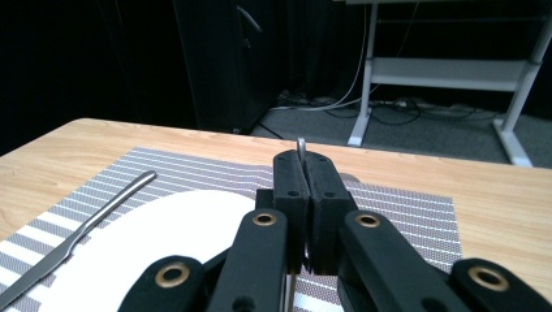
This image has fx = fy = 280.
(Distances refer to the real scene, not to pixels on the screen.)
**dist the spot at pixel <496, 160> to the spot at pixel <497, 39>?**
0.63m

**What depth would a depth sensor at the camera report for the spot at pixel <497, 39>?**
1.42m

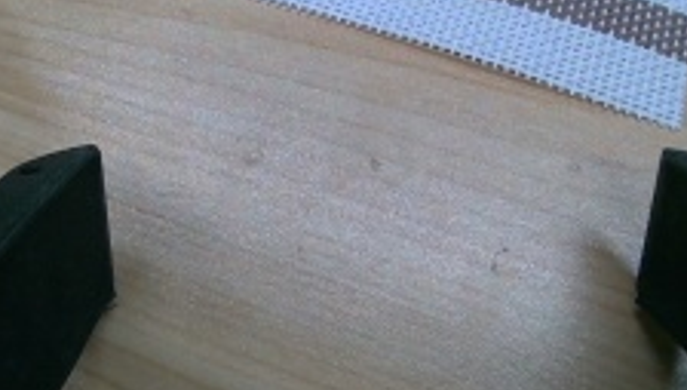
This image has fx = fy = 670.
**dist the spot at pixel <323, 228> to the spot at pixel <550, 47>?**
0.05m

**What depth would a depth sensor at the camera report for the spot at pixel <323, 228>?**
0.11m

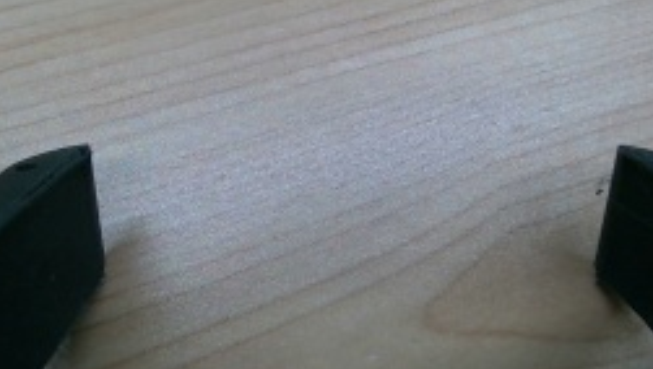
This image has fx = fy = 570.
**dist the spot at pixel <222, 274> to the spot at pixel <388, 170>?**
0.04m

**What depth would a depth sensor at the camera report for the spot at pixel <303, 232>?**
0.10m

